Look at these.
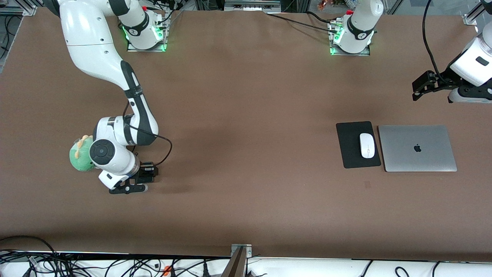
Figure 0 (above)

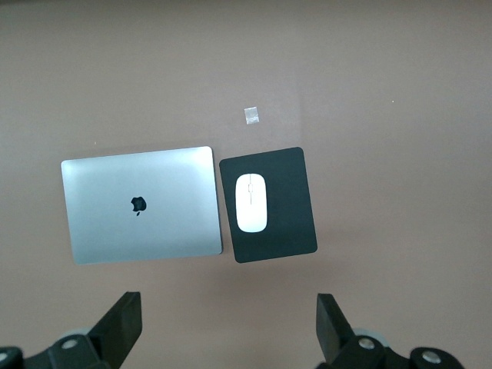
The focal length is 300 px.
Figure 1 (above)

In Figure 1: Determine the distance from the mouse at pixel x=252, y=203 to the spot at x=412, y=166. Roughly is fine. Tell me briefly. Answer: Looks like 31 cm.
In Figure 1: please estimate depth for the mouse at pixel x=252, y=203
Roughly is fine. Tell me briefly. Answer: The depth is 57 cm.
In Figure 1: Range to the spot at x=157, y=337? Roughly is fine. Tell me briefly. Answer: Depth: 61 cm.
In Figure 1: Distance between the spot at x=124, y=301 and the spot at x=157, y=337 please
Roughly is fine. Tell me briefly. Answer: Around 55 cm, point to point.
